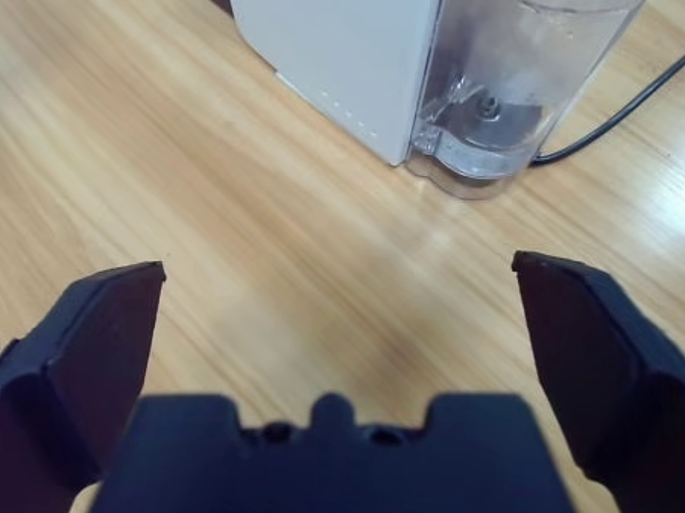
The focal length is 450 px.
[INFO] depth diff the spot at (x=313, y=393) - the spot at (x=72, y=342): 18.4 centimetres.
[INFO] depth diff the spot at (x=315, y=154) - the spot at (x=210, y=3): -6.2 centimetres.
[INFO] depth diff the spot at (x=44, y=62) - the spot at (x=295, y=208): 5.3 centimetres.
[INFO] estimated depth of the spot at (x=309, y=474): 4.7 centimetres.
